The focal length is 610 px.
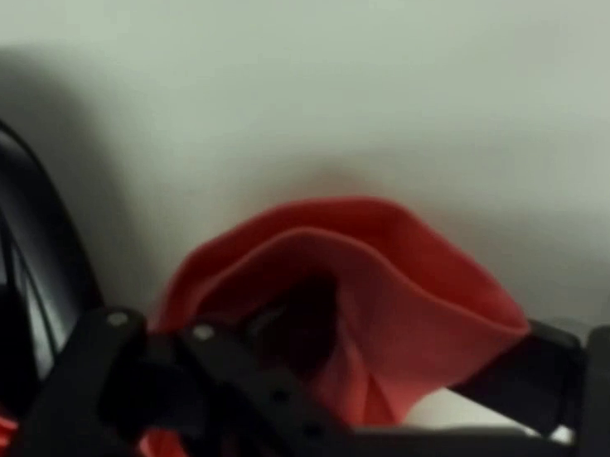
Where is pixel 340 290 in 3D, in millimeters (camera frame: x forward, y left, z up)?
(153, -8, -15)

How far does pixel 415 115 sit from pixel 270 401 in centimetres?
8.2

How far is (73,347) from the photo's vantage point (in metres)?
0.11

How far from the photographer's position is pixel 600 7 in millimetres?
137

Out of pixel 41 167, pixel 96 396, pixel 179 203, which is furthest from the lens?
pixel 179 203

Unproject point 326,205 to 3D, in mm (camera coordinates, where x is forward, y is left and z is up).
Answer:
(149, -5, 6)

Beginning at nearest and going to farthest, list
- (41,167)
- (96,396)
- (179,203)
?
(96,396)
(41,167)
(179,203)

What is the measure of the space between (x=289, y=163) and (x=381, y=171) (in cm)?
2.3

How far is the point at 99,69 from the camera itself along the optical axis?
0.15m

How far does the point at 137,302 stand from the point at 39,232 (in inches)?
1.70

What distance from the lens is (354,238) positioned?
15.0cm

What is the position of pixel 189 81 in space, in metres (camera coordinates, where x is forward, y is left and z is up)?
(0.153, 0.030, 0.038)

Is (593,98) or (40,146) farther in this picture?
(40,146)

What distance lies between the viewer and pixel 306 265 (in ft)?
0.50

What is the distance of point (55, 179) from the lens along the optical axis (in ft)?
0.54

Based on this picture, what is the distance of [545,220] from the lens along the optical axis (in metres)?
0.15

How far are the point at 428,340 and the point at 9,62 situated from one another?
0.13m

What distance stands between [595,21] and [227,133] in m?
0.09

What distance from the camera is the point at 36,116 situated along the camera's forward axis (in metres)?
0.16

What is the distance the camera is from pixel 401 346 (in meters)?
0.15

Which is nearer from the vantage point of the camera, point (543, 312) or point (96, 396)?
point (96, 396)

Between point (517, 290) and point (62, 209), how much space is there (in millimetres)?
112

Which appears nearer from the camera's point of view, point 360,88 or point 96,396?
point 96,396
